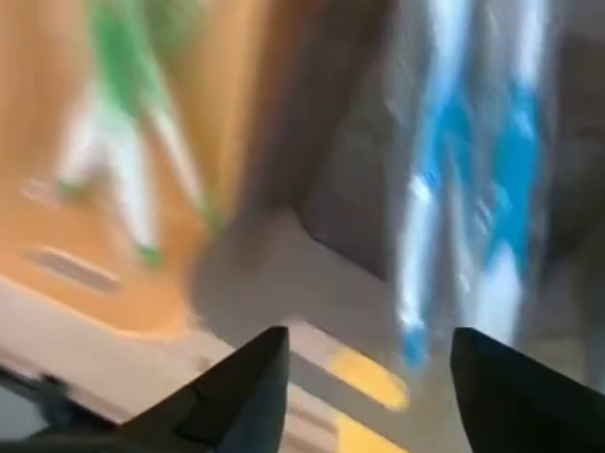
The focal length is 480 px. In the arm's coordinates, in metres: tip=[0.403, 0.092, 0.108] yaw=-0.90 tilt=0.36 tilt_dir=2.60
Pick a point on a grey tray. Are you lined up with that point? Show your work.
Grey tray: pixel (589, 174)
Spot straight below the gripper: (419, 242)
Offset right in the picture ≈ 0.056 m
Offset up in the picture ≈ 0.013 m
Picture right, in the arm's axes = (cos(yaw), sin(yaw)) = (cos(-0.90), sin(-0.90)) = (0.622, -0.783)
Picture up, in the arm's axes = (-sin(yaw), cos(yaw)) = (0.783, 0.622)
Move = offset right × picture right + offset up × picture up = 0.056 × (0.622, -0.783) + 0.013 × (0.783, 0.622) = (0.045, -0.036) m
New position = tip + move = (0.403, 0.092) + (0.045, -0.036) = (0.448, 0.056) m
Length of the move = √(0.045² + (-0.036)²) = 0.058 m
Lined up (within 0.02 m)? 0.058 ≥ 0.02, so no
